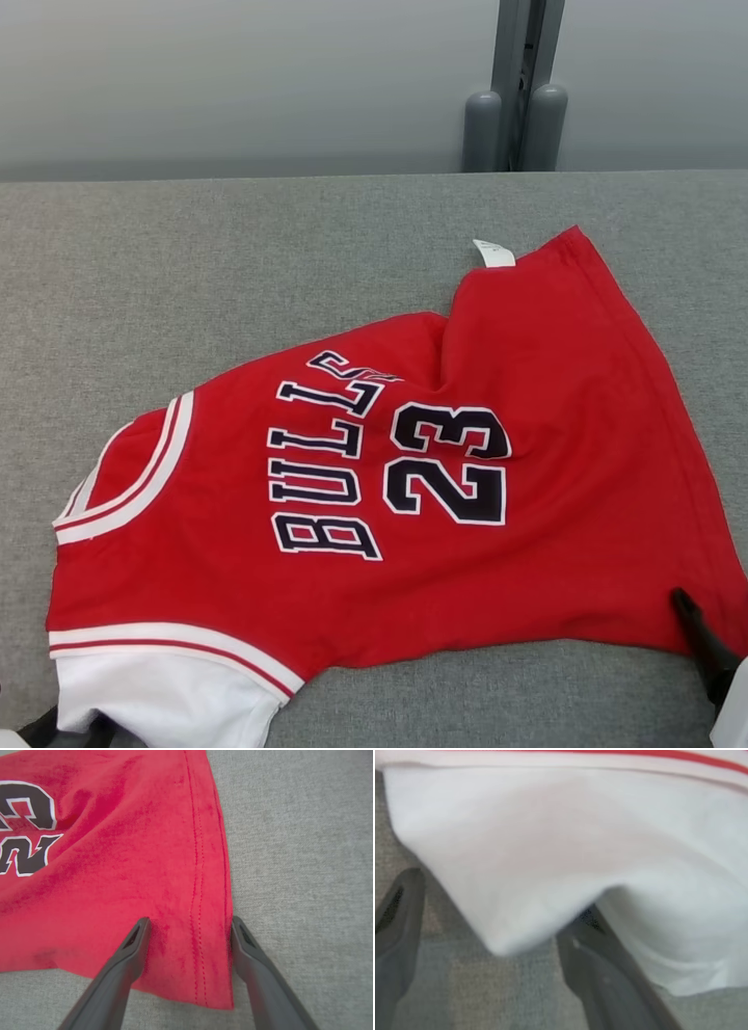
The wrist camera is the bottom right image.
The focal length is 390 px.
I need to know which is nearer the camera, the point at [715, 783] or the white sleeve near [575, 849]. white sleeve near [575, 849]
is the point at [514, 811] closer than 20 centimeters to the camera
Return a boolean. True
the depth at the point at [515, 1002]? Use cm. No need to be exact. 12
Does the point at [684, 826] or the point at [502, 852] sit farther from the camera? point at [684, 826]
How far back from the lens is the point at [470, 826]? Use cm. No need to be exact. 10
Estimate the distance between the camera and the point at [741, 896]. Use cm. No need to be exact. 11
